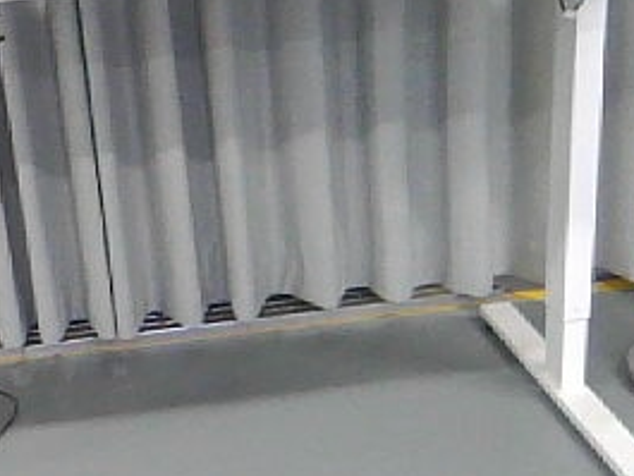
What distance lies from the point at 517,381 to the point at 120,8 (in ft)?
3.122

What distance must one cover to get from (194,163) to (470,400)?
2.179 feet

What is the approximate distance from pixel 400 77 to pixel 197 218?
459 millimetres

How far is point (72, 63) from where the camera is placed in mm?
2066

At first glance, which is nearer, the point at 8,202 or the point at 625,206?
the point at 8,202

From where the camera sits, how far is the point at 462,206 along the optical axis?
7.671 ft

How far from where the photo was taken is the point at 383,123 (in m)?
2.249

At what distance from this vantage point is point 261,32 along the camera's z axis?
7.084 feet

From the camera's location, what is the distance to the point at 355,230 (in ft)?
7.727

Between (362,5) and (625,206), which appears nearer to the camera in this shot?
(362,5)

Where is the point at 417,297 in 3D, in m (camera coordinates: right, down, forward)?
(0.199, 0.121, 2.402)

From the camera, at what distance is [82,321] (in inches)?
90.25

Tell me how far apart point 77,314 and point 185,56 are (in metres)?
0.551

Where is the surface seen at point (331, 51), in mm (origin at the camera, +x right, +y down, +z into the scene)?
(24, -340, 2199)

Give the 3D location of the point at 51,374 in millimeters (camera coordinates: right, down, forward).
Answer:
(-501, 258, 2189)

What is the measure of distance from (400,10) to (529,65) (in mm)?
289

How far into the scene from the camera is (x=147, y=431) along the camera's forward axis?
197.4 centimetres

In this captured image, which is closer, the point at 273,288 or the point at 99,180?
the point at 99,180

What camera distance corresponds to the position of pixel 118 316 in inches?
88.40

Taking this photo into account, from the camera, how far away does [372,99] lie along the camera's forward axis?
223.3cm

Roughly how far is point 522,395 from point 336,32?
72.9 centimetres
